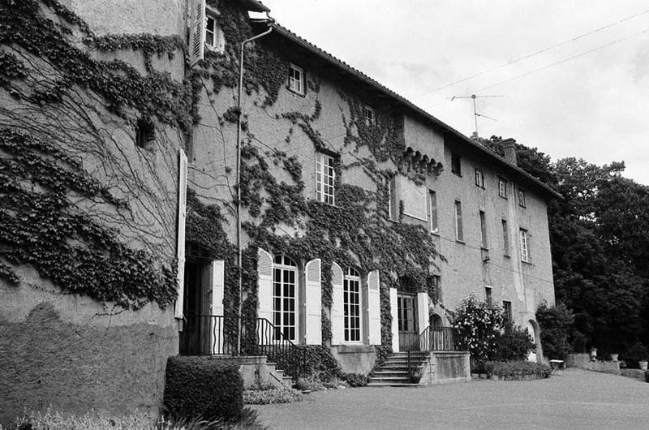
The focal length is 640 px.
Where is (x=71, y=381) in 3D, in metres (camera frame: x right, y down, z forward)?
(-2.97, 1.96, 7.56)

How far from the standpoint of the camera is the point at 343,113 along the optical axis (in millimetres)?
18312

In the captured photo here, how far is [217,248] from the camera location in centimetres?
1329

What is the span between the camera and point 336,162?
17.7 m

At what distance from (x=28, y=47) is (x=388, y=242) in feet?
41.5

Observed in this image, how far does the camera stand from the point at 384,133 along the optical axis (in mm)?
20000

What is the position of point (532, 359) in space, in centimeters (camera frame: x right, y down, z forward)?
(840, 581, 2600)

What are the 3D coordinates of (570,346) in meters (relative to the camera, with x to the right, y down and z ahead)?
(11.01, 5.90, 28.80)

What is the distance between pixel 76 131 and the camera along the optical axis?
830 cm

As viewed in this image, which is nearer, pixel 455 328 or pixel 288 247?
pixel 288 247

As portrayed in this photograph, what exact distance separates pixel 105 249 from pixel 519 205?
23.4m

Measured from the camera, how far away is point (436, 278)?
21.4 metres

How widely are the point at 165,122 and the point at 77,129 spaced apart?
1751mm

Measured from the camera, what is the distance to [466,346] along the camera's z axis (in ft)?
66.6

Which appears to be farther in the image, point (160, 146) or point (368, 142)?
point (368, 142)

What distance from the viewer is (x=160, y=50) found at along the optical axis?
984 cm

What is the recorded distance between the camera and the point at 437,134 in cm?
2234

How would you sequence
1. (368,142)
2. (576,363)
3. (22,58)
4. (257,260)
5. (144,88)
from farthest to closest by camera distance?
(576,363)
(368,142)
(257,260)
(144,88)
(22,58)

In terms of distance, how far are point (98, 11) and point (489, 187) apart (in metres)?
20.1

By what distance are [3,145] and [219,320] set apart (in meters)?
6.20

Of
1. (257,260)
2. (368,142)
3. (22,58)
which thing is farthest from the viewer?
(368,142)

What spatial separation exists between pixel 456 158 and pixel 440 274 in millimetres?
4991

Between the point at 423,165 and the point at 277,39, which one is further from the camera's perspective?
the point at 423,165
